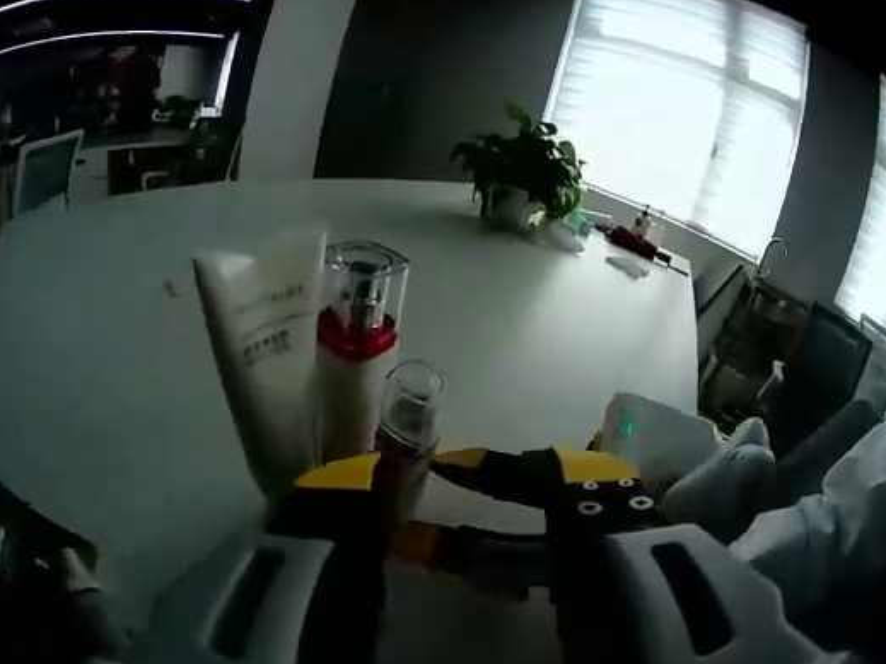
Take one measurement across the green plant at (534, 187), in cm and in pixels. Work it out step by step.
Actual size ≈ 32.9 cm
Edge pixels: (488, 133), (561, 218)
Apparent size = sqrt((561 - 488)^2 + (218 - 133)^2) = 112 px
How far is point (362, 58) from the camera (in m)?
3.056
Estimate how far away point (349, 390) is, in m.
0.174
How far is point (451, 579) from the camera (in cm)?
17.0
